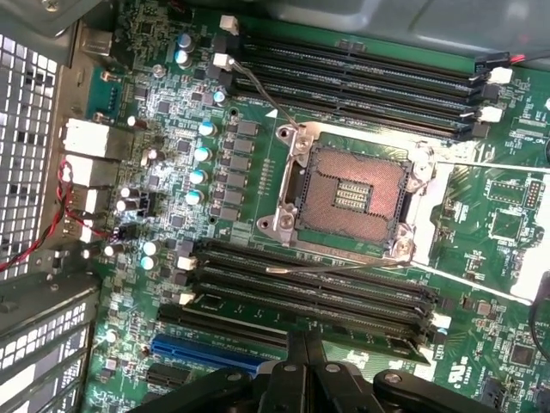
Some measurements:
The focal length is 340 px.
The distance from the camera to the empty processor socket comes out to 20.3 cm.
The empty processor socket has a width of 5.9 cm.
